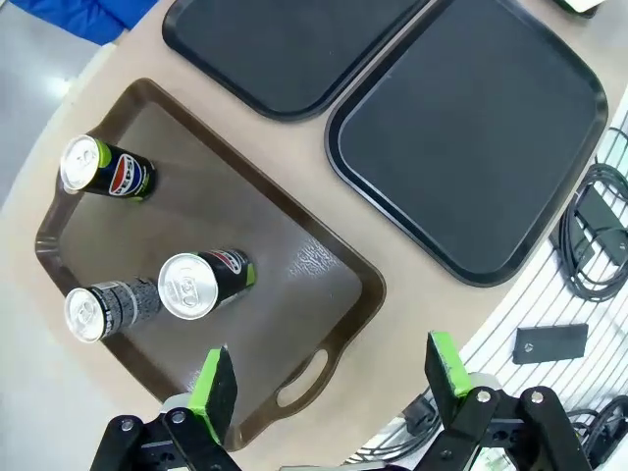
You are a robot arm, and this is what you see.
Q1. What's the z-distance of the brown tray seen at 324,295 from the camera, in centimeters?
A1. 37.4cm

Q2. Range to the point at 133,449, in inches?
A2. 2.8in

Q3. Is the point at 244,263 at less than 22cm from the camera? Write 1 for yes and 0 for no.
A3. 0

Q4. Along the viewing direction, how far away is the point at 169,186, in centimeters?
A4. 38.5cm

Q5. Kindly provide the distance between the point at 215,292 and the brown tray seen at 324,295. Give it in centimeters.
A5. 14.4cm

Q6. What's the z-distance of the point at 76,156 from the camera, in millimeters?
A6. 271mm

